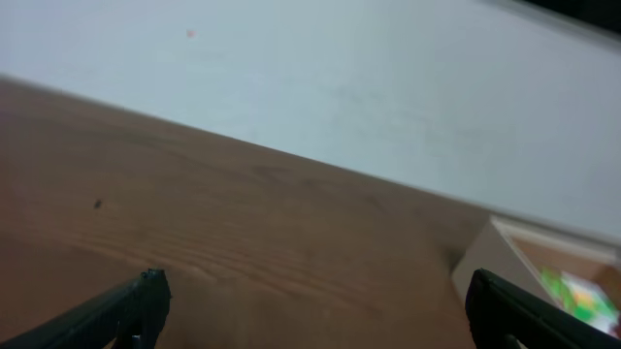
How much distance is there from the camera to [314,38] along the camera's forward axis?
0.530 metres

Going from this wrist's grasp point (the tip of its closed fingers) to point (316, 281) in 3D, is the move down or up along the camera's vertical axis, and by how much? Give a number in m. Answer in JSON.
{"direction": "down", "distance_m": 0.085}

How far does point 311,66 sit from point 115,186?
0.358 meters

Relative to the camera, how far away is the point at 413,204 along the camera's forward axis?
0.587 metres

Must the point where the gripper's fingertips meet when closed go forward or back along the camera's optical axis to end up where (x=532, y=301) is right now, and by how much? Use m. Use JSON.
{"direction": "back", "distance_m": 0.025}

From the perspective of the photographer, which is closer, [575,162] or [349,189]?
[349,189]

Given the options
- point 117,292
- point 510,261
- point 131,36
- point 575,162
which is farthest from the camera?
point 575,162

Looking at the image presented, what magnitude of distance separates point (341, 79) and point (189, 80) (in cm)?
27.3

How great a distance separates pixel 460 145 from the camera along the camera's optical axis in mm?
625

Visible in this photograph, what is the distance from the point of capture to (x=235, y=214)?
1.359 ft

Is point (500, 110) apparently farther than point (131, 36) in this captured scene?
Yes

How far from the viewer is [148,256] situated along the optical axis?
318 millimetres

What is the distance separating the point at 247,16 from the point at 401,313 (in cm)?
49.4

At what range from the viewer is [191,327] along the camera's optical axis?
266 millimetres

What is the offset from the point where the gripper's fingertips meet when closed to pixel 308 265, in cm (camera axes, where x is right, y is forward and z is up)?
(-0.6, 27.5, -7.2)

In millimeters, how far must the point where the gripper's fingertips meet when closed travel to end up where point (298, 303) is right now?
244

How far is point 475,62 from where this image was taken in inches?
21.69

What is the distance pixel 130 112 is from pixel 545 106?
0.782m

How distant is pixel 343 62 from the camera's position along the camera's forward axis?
1.803 feet

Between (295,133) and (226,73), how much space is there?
0.540 feet

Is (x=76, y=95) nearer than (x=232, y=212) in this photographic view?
No

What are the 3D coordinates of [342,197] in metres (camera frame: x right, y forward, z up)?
(0.047, 0.534, -0.037)

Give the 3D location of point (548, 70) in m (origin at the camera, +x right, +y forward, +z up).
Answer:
(0.420, 0.558, 0.188)

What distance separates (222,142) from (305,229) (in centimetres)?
26.0

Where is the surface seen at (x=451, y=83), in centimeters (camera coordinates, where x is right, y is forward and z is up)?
(24.9, 56.8, 16.5)

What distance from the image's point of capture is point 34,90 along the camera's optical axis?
561mm

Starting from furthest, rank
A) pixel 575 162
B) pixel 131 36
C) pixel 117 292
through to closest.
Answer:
pixel 575 162 → pixel 131 36 → pixel 117 292
